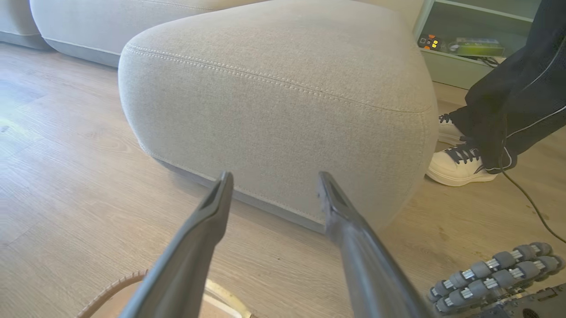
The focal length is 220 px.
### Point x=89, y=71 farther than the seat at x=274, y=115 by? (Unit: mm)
709 mm, approximately.

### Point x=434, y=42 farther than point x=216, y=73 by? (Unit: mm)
1021 mm, approximately.

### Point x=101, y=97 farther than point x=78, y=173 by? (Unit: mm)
290 mm, approximately.

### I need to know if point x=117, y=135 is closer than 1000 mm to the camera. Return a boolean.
true

